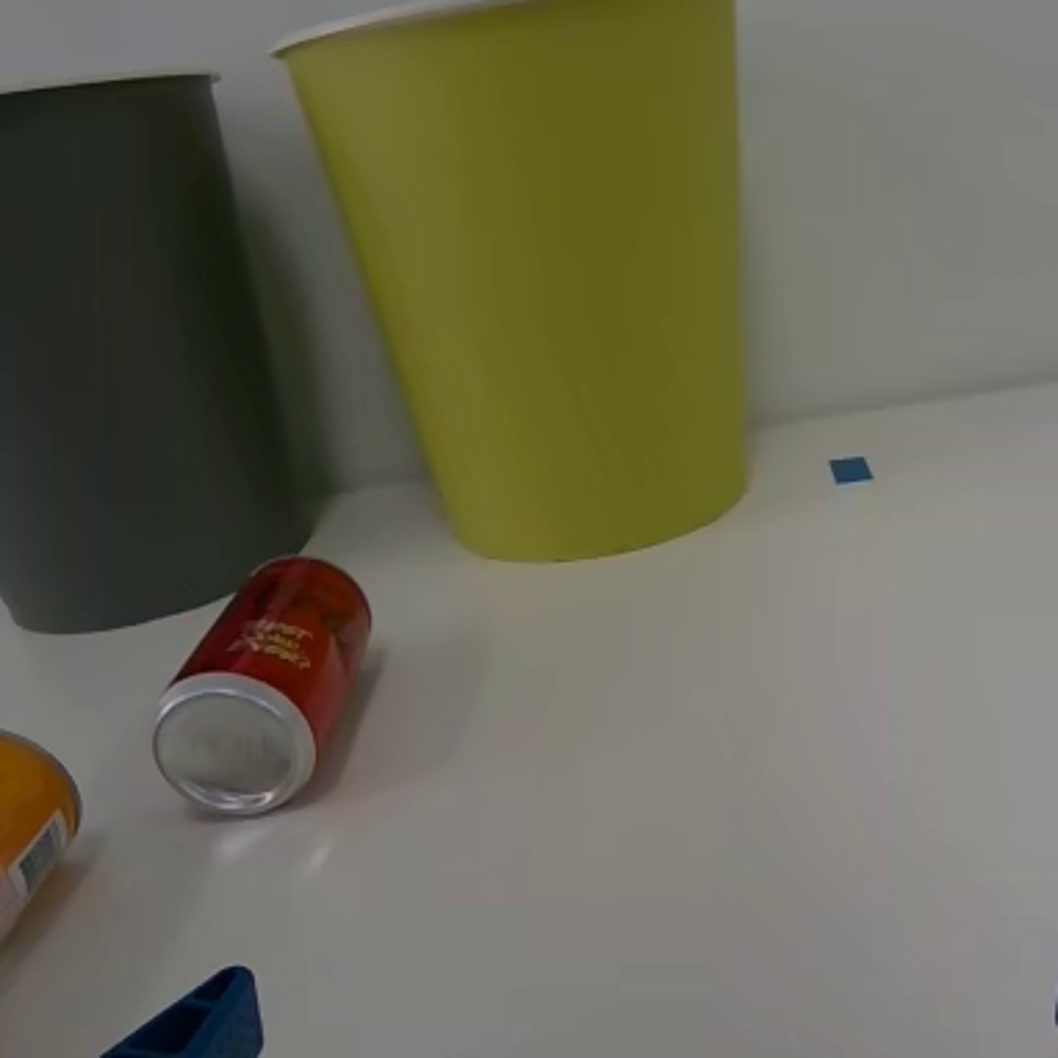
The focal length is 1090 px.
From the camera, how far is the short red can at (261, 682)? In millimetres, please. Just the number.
336
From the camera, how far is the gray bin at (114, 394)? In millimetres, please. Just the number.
478
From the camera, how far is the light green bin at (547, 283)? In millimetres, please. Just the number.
446
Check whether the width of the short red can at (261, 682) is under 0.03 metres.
Nope.
